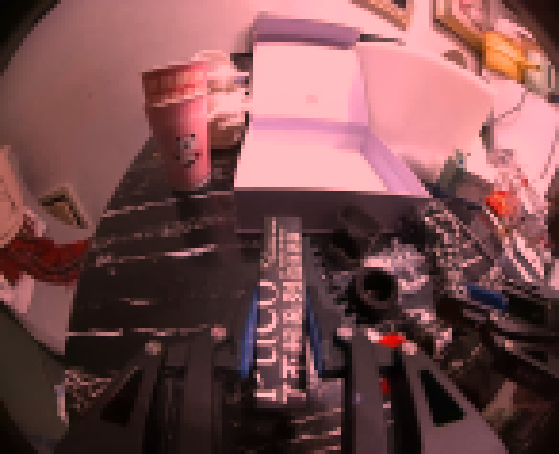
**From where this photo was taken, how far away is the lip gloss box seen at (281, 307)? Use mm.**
107mm

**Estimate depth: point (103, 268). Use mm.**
187mm

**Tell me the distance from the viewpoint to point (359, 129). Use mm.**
351mm

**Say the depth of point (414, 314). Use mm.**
169mm

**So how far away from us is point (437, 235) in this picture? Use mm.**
125mm

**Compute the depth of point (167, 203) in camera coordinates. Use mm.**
265mm

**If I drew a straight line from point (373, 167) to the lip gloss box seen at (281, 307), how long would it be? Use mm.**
324mm

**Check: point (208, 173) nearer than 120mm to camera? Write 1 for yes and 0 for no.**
0

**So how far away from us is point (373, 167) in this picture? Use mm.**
337mm

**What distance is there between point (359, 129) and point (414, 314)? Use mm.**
336mm

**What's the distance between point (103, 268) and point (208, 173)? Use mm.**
198mm

